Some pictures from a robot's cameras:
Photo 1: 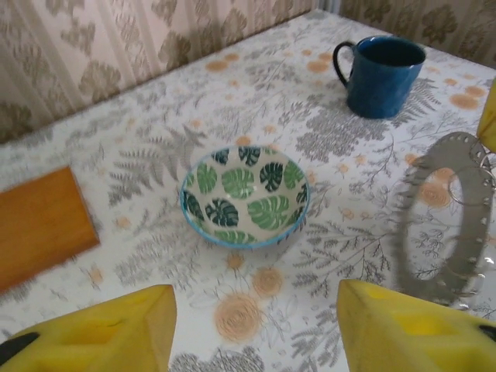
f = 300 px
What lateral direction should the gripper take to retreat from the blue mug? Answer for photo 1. Left.
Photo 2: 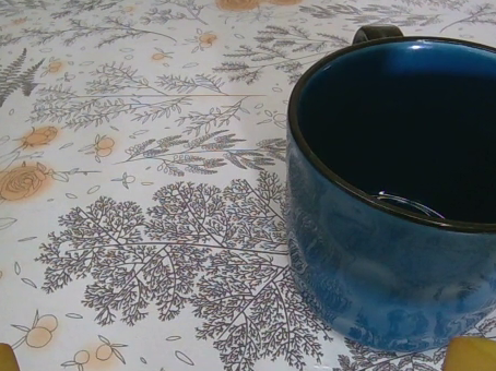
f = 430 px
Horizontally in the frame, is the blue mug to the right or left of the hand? Right.
